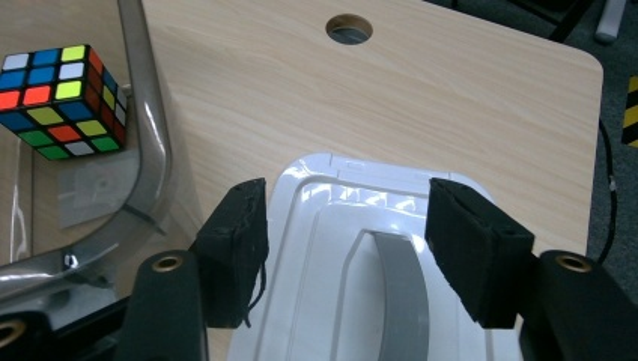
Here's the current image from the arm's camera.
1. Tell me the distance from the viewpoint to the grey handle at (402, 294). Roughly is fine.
174 mm
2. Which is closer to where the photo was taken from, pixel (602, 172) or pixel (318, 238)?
Pixel (318, 238)
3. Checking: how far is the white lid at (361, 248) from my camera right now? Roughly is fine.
225 mm
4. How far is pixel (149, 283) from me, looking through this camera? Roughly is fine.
60 mm
